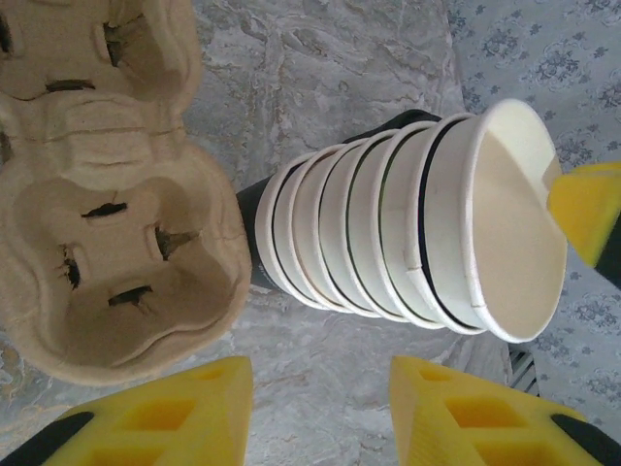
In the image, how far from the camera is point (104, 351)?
0.166m

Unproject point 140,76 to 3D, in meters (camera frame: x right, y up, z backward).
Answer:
(-0.093, 0.084, -0.200)

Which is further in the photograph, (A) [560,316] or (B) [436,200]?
(A) [560,316]

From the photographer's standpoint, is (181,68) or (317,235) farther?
(181,68)

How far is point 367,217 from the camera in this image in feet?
0.467

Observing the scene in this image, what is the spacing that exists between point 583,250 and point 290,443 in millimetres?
272

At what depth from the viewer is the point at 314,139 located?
0.351 metres

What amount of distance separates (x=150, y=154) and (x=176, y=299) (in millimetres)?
79

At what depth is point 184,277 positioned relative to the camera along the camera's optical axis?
0.218 metres

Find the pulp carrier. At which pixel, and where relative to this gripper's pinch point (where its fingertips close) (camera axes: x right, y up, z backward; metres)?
(107, 243), offset (-0.110, 0.030, -0.105)

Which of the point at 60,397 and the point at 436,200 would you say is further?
the point at 60,397

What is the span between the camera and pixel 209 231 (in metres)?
0.197

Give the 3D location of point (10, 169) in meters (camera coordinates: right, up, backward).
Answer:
(-0.115, 0.024, -0.142)

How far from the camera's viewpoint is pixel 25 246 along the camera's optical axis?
148 mm

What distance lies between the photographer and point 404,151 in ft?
0.458

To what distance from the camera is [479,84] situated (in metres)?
0.578

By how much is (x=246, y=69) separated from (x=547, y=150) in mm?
237

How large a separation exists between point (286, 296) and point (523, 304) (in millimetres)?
206
